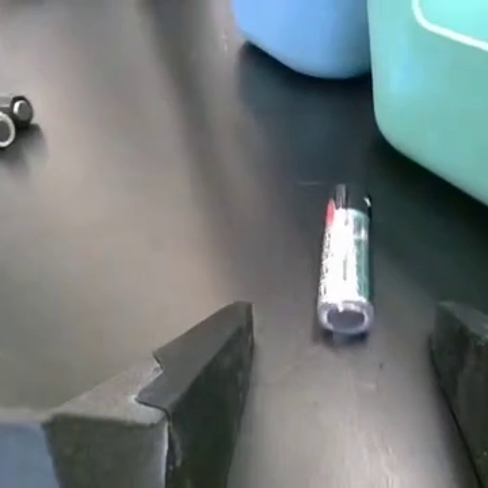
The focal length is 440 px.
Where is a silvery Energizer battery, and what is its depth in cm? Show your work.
Location: (344, 307)
Opposite edges: (321, 259), (369, 259)
Span in the image = 369 − 321 = 48 px
True span ≈ 1.1 cm
Distance = focal length × true span ÷ span in the image = 440 × 1.1 ÷ 48 = 10.1 cm
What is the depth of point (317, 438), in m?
0.081
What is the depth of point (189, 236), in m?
0.116
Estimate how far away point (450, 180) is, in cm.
11.9
